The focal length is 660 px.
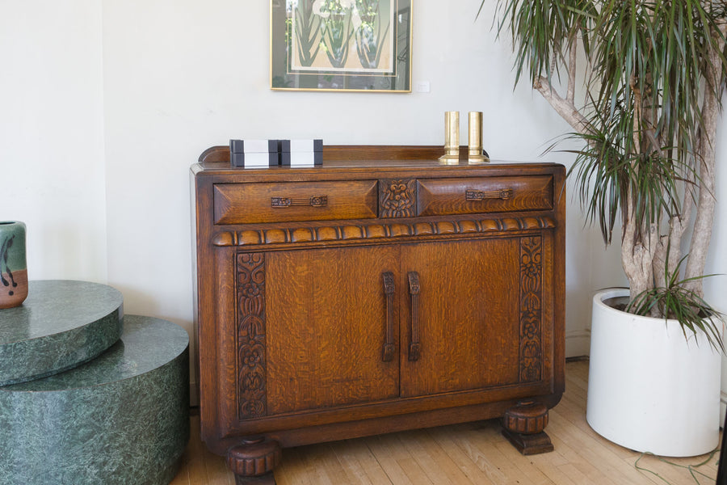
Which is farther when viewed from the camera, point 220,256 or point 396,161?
point 396,161

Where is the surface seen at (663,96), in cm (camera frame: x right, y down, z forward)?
(89, -43, 195)

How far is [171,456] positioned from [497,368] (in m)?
1.03

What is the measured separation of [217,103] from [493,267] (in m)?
1.12

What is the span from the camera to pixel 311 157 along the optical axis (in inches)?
80.9

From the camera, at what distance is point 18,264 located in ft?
6.15

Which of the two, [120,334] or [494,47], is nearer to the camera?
[120,334]

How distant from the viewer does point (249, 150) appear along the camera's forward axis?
1.97 metres

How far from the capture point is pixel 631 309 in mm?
2186

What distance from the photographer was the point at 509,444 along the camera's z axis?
221 centimetres

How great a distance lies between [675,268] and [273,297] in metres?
1.34

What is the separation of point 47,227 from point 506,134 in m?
1.77

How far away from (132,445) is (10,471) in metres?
0.29

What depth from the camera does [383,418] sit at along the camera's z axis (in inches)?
80.0

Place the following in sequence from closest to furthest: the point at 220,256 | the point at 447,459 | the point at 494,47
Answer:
the point at 220,256
the point at 447,459
the point at 494,47

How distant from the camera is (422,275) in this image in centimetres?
198

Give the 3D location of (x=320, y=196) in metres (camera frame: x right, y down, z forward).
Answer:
(-0.12, -0.13, 1.86)

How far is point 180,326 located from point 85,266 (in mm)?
457

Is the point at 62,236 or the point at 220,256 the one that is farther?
the point at 62,236

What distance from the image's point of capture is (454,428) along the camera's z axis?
7.63 feet

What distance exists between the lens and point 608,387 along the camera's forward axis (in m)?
2.19

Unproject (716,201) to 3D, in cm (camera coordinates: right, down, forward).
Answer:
(118, -14, 219)

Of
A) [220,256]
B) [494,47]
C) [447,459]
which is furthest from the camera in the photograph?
[494,47]
